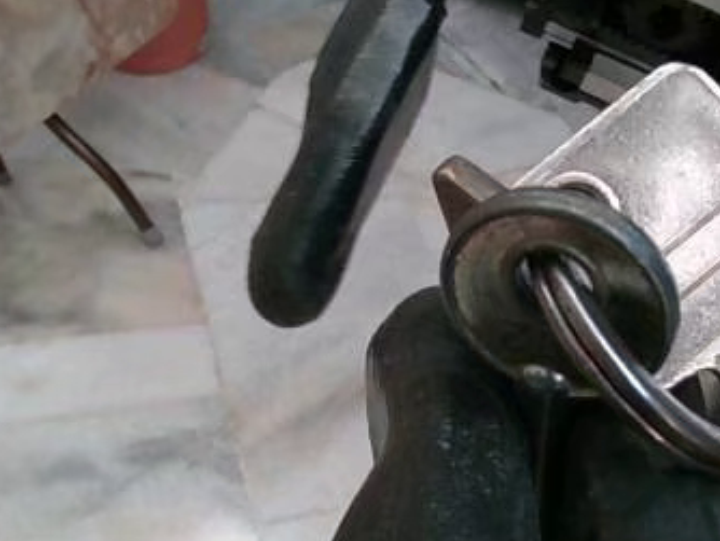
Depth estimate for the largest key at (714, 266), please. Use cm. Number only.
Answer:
8.5
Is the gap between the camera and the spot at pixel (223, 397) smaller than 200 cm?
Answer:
yes
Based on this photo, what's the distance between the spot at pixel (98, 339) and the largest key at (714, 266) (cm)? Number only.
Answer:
116.2
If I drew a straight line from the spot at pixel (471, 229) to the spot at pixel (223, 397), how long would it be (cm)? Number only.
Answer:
105.6
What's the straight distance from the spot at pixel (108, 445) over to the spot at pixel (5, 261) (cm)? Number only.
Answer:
35.6
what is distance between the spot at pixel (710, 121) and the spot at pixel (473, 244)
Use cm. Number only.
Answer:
3.5
